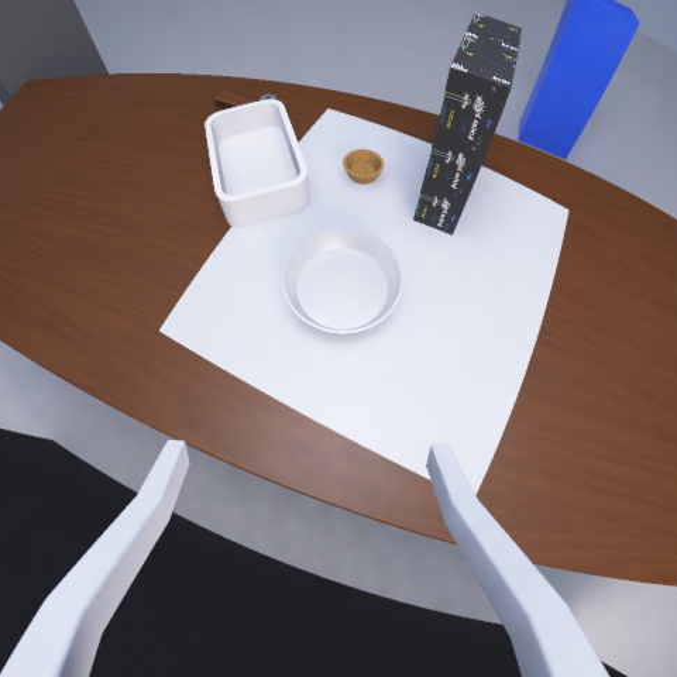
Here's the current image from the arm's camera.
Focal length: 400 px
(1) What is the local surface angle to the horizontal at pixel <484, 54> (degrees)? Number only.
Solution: 0
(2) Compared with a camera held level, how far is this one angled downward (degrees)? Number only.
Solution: 71
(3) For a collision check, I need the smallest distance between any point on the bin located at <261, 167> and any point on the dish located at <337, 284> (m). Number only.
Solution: 0.054
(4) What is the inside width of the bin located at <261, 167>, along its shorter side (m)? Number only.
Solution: 0.092
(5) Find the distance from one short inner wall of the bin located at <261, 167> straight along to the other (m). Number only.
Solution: 0.157
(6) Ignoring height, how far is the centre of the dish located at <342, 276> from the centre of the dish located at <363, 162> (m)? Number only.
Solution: 0.171
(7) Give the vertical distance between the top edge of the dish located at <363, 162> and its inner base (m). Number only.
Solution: 0.016
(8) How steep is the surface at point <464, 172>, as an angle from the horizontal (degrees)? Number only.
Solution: 90
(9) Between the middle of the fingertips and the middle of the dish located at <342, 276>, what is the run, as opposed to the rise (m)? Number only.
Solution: 0.188
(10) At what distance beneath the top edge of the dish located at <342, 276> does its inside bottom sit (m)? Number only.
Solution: 0.023
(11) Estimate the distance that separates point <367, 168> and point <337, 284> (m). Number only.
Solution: 0.176
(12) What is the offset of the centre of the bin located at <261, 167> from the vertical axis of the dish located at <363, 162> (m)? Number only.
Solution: 0.136
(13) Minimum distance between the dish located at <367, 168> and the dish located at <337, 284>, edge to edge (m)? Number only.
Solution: 0.084
